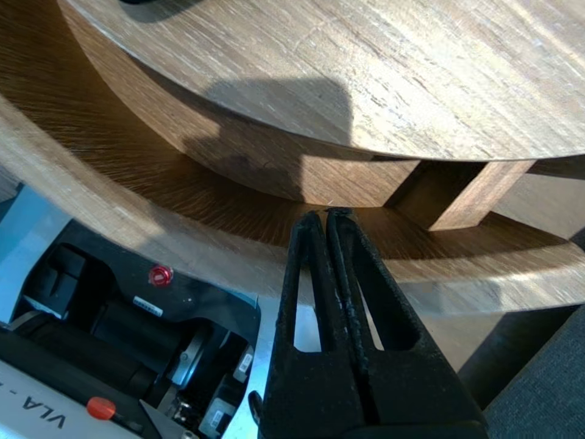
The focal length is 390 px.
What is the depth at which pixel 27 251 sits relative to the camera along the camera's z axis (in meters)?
0.489

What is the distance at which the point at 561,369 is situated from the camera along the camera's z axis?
58.8 centimetres

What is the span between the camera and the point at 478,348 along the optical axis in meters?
0.747

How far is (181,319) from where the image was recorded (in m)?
0.489

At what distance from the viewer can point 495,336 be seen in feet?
2.431

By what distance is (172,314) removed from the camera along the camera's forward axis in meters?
0.489

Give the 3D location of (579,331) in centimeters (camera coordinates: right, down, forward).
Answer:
(41.9, 16.4, 60.1)

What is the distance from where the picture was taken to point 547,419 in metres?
0.561

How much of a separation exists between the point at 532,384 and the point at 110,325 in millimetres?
631

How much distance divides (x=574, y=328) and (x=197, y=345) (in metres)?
0.557

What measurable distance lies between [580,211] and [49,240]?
2.675 feet

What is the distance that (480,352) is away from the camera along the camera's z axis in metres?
0.745

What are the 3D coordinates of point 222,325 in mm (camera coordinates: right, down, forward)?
(-90, 136, 493)

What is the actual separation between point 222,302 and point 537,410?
0.479m

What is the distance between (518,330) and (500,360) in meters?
0.062

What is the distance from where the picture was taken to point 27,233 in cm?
48.8

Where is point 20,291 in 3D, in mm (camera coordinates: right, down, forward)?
(-371, 99, 497)
